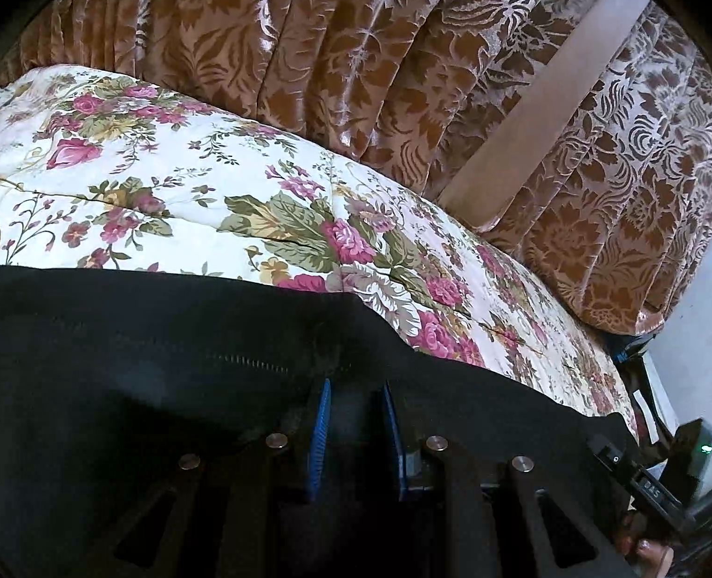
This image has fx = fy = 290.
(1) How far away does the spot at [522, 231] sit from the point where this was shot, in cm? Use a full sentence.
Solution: The camera is separated from the spot at [522, 231] by 54.5 centimeters.
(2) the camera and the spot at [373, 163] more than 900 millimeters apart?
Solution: no
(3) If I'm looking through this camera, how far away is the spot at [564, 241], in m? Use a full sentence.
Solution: The spot at [564, 241] appears at a camera distance of 0.536 meters.
